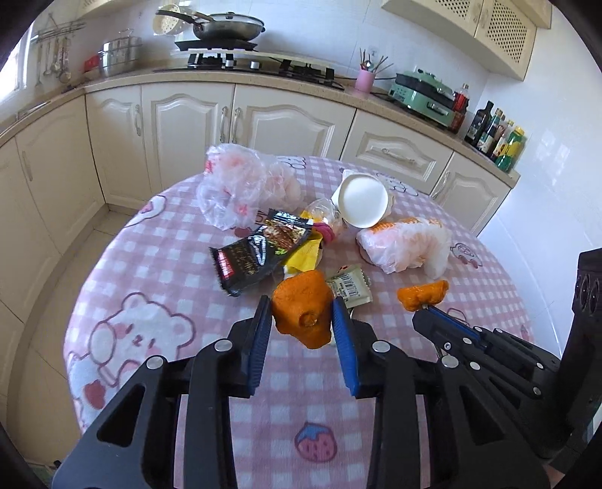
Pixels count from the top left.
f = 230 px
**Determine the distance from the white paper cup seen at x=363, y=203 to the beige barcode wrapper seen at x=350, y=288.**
~0.087 m

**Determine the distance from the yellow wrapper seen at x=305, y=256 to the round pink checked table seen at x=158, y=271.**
~0.125 m

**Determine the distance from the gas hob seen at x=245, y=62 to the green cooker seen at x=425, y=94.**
~0.705 m

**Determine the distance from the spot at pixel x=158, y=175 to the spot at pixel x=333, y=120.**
~0.786 m

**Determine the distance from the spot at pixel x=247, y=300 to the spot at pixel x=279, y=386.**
~0.071 m

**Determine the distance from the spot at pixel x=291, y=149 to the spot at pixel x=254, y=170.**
~0.607 m

